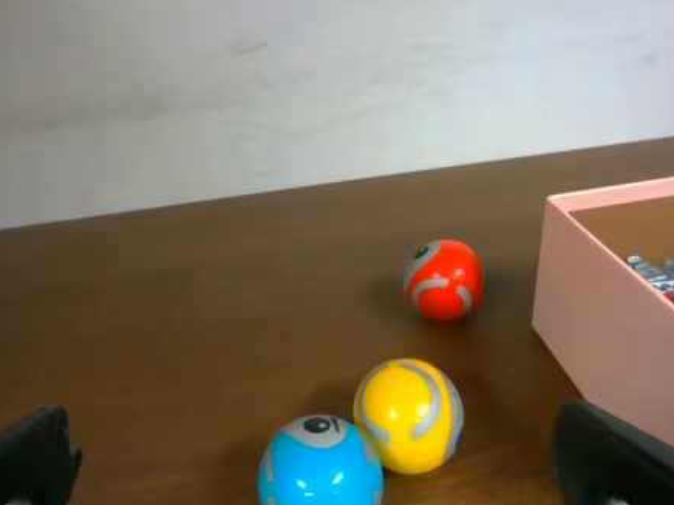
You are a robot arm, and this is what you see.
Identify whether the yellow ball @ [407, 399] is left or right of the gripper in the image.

right

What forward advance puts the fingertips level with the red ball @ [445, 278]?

about 23 cm

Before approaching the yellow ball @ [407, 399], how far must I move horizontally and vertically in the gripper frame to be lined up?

right: 4 cm, down: 10 cm

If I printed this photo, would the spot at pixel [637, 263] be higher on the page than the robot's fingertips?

yes

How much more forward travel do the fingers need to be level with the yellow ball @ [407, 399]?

about 12 cm

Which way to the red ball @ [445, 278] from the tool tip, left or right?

right

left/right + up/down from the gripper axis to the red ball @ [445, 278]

right: 9 cm, down: 10 cm

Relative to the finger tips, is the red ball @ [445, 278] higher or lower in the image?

higher

